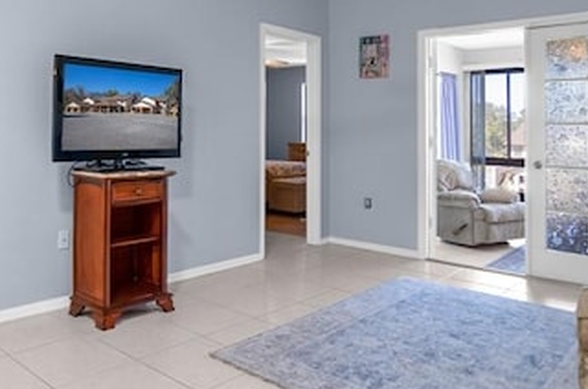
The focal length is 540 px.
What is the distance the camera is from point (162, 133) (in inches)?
139

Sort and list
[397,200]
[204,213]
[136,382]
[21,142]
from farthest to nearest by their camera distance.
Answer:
1. [397,200]
2. [204,213]
3. [21,142]
4. [136,382]

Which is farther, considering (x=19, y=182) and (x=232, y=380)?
(x=19, y=182)

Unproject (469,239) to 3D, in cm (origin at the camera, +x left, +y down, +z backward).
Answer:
(-170, 43, -583)

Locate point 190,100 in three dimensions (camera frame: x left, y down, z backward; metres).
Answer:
(0.82, -0.74, -4.05)

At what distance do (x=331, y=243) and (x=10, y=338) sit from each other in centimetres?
345

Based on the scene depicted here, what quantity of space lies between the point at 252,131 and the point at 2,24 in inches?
89.8

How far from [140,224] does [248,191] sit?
4.51 feet

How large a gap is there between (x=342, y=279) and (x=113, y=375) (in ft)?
7.21

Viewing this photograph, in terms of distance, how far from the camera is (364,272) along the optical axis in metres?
4.60

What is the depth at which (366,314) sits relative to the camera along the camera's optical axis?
3541mm

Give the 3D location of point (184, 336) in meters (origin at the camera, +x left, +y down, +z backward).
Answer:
(0.63, 0.80, -3.04)

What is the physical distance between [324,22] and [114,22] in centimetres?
253

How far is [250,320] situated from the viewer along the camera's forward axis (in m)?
3.35

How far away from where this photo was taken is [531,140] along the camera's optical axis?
4710 mm

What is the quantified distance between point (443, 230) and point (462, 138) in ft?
10.8

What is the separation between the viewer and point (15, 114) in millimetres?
2978

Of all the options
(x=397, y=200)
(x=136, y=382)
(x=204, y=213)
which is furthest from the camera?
(x=397, y=200)

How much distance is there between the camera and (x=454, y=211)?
589cm

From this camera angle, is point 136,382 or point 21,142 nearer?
point 136,382

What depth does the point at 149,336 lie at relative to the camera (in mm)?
3011

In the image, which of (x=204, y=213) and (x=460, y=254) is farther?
(x=460, y=254)

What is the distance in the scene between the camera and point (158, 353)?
2805 mm
